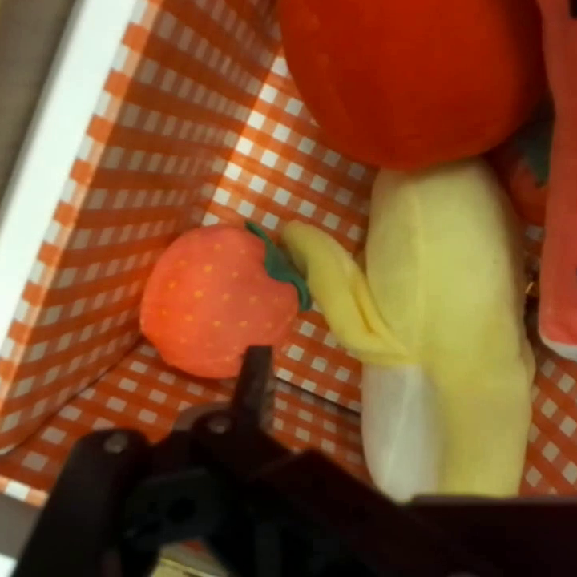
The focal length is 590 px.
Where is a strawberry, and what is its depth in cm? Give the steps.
Pixel: (217, 304)
Endpoints: (153, 345), (283, 251)
Apparent size = sqrt((283 - 153)^2 + (345 - 251)^2) = 160 px
Physical size ≈ 5.4 cm
Depth = focal length * physical size / apparent size = 590 * 5.4 / 160 = 19.9 cm
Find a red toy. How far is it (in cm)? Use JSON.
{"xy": [413, 75], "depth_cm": 15.3}
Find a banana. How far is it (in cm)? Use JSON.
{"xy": [453, 328], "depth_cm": 18.2}
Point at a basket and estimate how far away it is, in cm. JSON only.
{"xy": [105, 217], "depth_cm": 14.4}
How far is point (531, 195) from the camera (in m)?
0.199
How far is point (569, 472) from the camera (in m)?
0.196
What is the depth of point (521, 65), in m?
0.153
